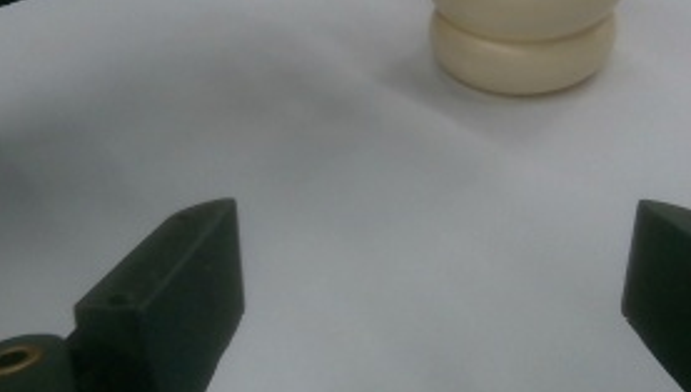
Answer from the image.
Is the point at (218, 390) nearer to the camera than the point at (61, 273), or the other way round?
The point at (218, 390) is closer to the camera.
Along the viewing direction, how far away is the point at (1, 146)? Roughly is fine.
It's 12 inches away.
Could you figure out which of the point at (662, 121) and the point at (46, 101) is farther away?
I think the point at (46, 101).
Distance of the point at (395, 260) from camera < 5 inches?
no
